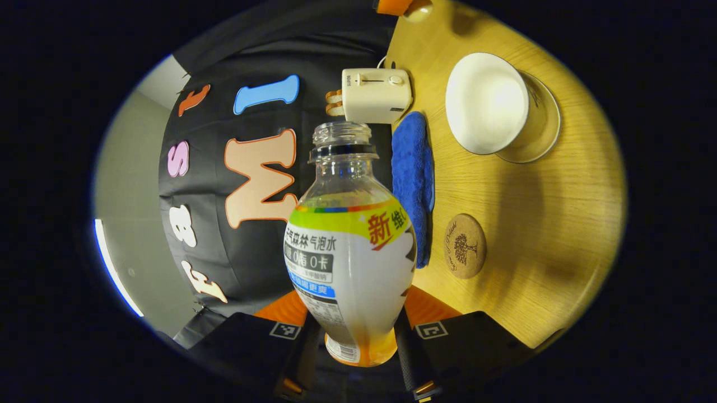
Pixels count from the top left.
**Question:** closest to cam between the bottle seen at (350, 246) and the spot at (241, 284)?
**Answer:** The bottle seen at (350, 246)

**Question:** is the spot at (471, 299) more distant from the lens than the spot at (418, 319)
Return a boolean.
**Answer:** True

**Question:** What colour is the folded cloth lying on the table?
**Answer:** The cloth is blue.

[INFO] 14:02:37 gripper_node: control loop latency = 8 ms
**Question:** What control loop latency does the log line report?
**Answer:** The log line reports a control loop latency of 8 ms.

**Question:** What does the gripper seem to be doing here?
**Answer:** It seems to be holding a plastic bottle above or near a table.

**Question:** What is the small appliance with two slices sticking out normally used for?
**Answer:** Toasting bread

